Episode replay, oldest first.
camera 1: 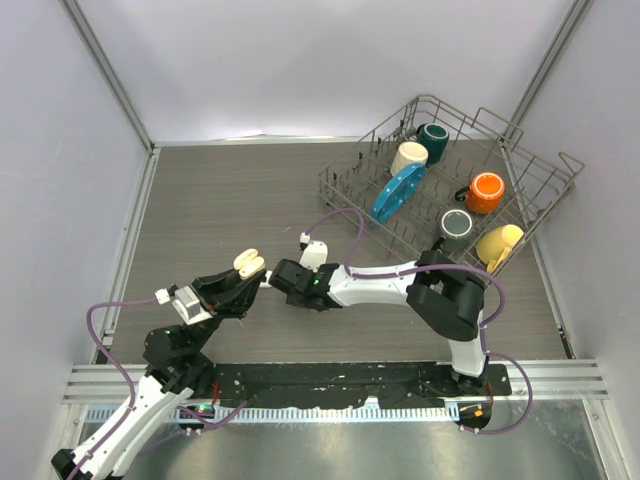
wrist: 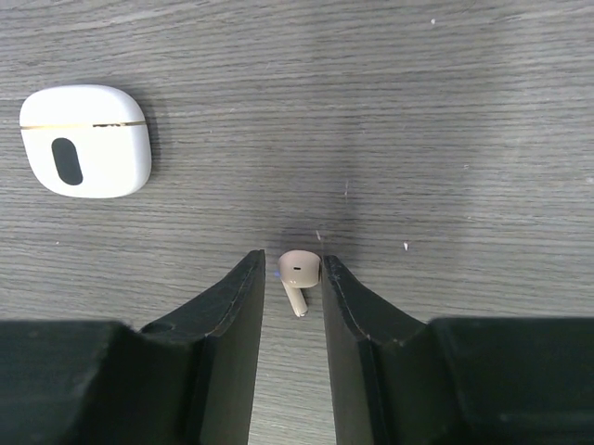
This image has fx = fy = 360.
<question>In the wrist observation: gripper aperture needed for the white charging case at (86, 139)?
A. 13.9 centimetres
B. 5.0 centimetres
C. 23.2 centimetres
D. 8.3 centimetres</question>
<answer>B</answer>
